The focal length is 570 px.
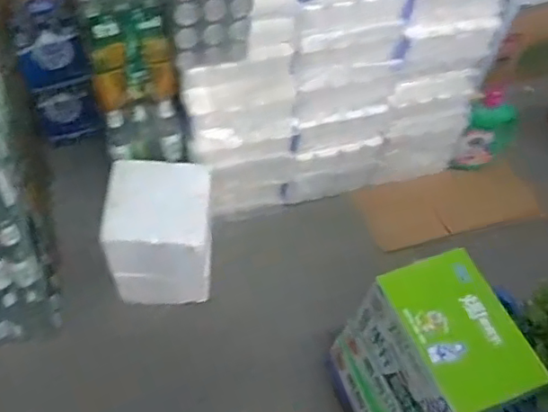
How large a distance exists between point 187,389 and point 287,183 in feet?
2.792

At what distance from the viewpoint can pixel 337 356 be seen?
1427 mm

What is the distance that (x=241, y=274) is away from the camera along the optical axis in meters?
1.991

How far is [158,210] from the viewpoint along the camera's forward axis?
1565mm

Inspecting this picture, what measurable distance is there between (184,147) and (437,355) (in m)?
0.979

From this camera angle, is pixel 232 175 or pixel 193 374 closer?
pixel 232 175

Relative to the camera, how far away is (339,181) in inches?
79.87

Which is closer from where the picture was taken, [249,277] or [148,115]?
[148,115]

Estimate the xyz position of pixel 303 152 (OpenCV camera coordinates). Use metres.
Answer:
(0.092, -0.169, 1.861)

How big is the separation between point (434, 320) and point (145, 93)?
3.093 feet

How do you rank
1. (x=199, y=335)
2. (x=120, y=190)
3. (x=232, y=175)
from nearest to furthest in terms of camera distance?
(x=120, y=190)
(x=232, y=175)
(x=199, y=335)

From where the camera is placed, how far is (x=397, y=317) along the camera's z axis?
115.3 centimetres

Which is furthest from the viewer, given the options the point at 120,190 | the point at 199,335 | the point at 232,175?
the point at 199,335

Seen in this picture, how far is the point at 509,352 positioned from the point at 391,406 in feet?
0.963

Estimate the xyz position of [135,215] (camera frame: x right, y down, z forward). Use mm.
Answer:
(-379, 26, 1552)

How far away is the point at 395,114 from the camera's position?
186.8 cm

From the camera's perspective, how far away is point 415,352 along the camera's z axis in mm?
1105

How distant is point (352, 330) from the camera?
4.460ft

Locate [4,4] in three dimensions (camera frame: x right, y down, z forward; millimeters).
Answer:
(-819, -611, 1763)

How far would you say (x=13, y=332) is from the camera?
1618 mm

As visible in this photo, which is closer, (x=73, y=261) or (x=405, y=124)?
(x=405, y=124)

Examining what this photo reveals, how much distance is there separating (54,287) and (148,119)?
0.571 meters

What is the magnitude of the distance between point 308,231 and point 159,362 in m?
0.736
